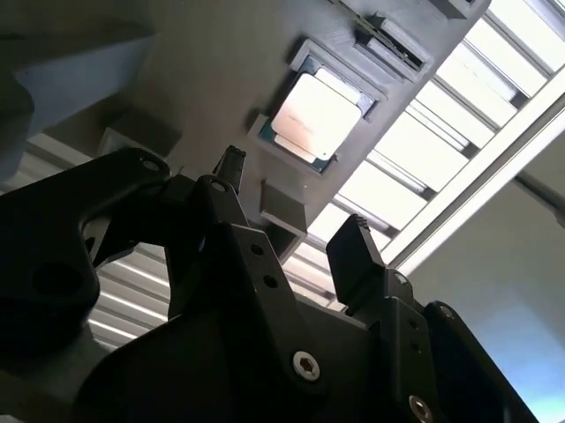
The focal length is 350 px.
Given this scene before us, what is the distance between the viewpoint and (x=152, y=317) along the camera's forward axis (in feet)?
1.021

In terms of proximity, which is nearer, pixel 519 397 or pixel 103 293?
pixel 519 397

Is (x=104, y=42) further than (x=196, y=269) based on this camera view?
Yes

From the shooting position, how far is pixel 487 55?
8.07 inches

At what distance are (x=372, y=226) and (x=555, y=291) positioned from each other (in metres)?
1.621

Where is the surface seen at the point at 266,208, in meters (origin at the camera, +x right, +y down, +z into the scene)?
(-0.009, -0.001, 0.211)

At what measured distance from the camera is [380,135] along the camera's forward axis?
22.1cm

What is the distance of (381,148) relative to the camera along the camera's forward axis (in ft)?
0.766

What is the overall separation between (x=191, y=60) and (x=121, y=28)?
0.038 meters

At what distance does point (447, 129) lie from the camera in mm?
229

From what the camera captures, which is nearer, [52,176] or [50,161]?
[52,176]

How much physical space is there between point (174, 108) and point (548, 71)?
229 mm

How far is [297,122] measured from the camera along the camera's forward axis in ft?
0.661

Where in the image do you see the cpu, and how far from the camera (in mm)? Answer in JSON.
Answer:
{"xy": [317, 115], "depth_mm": 199}

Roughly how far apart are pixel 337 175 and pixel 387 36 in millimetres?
90

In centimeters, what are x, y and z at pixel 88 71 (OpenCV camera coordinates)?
(-7.2, -5.2, 13.0)

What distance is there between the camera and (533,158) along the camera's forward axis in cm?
23.8

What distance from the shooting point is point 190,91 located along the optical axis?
206 mm
